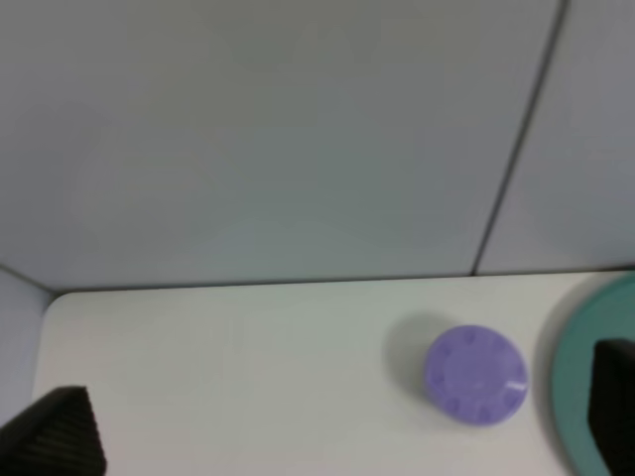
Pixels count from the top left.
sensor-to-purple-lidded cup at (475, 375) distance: 42.6cm
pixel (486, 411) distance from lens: 41.8cm
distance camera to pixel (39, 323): 51.5cm
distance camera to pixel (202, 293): 52.7cm
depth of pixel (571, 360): 47.7cm
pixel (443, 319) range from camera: 50.8cm
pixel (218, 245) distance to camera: 45.5cm
